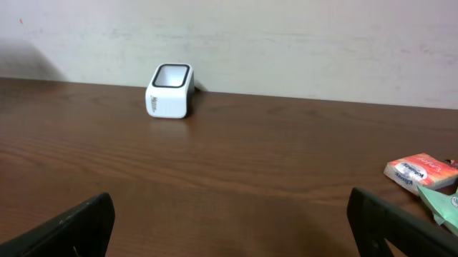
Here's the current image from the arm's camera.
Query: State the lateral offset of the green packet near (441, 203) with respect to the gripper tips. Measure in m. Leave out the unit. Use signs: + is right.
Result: +0.273
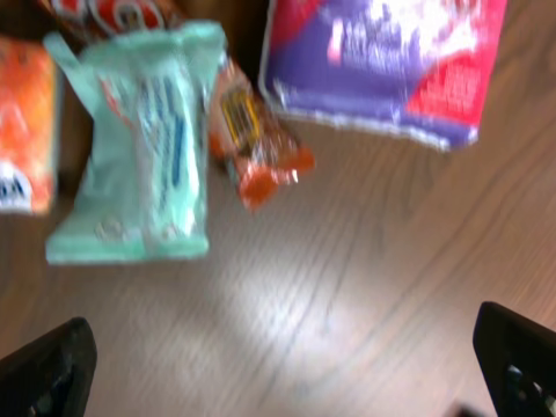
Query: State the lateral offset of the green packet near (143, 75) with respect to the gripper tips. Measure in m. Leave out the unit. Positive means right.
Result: -0.059
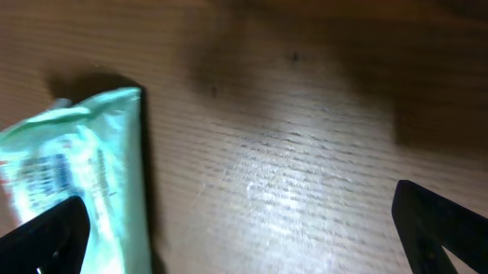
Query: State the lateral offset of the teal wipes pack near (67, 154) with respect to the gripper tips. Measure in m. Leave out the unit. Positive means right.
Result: -0.073
